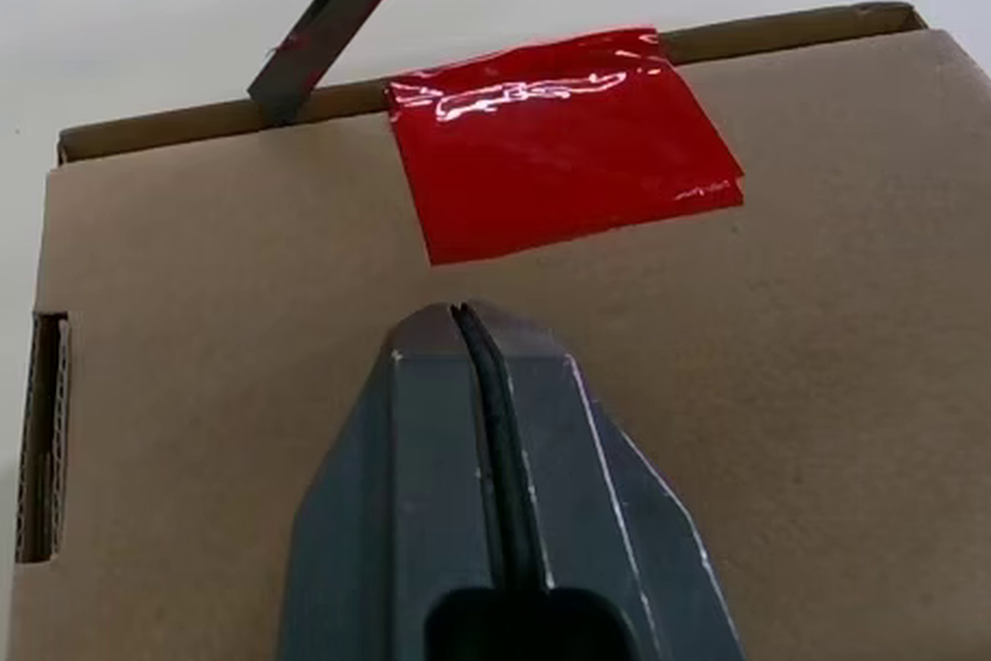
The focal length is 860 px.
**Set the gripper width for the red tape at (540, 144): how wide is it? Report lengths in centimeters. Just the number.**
4.6

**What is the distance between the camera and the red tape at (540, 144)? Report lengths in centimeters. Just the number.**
12.5

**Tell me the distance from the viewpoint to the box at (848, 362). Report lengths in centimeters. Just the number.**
10.3

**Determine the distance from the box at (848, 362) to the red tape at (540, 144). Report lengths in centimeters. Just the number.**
5.0

